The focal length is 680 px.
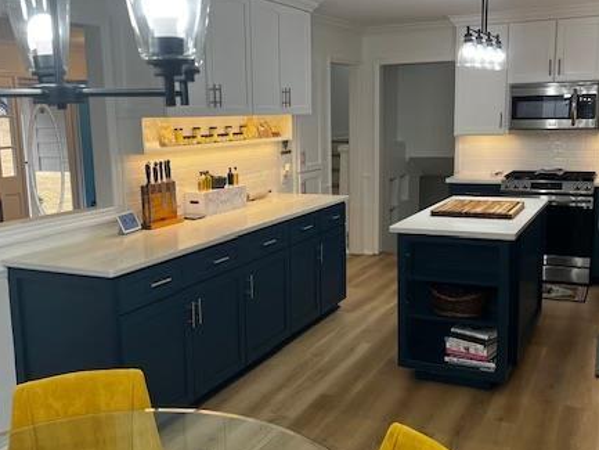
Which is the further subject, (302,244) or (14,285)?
(302,244)

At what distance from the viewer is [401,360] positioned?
4.09 meters

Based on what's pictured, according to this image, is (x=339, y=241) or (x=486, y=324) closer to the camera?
(x=486, y=324)

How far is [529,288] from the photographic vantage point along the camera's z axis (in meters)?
4.58

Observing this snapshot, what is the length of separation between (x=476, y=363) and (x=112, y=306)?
2.10 m

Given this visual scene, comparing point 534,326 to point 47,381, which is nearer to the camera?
point 47,381

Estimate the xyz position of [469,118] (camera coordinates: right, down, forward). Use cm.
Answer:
(166, -104, 673)

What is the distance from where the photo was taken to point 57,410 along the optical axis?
2.28 metres

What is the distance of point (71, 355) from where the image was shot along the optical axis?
320cm

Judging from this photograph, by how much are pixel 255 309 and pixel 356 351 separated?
864 mm

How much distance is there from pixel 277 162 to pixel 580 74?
9.48 ft

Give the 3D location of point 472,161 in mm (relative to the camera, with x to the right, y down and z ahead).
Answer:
(1785, -657, 7104)

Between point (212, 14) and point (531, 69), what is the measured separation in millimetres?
3502

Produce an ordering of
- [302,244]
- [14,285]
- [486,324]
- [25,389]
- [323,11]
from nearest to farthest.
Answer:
[25,389] → [14,285] → [486,324] → [302,244] → [323,11]

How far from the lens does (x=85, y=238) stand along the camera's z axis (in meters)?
3.76

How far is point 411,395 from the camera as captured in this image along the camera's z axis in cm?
392

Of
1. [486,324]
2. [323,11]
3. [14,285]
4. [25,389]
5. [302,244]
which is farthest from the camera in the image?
[323,11]

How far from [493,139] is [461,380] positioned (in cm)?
358

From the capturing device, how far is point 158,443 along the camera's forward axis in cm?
228

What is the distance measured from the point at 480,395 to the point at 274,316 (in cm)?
137

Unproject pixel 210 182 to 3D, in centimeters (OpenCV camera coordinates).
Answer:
(-62, -30, 476)

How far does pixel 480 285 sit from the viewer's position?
3.87m

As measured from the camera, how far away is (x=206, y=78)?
4.21 m
